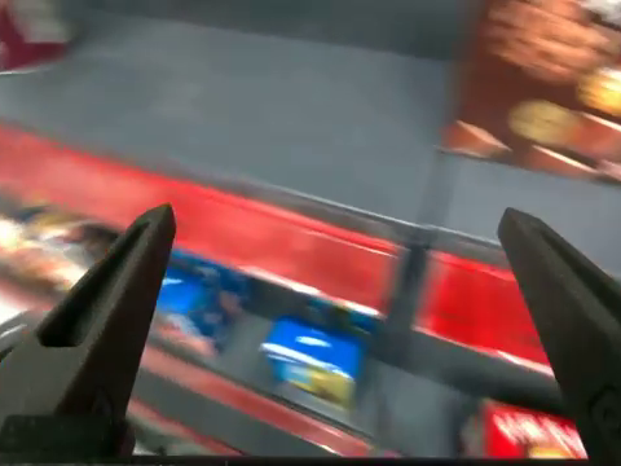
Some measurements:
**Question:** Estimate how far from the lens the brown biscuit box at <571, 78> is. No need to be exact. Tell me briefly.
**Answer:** Its depth is about 16 cm.

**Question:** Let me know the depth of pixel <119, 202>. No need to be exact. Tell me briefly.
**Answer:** I'd say 25 cm.

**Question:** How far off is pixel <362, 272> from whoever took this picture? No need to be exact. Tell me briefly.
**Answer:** I'd say 20 cm.

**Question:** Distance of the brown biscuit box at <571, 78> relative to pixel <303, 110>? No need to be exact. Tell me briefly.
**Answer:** Looks like 14 cm.

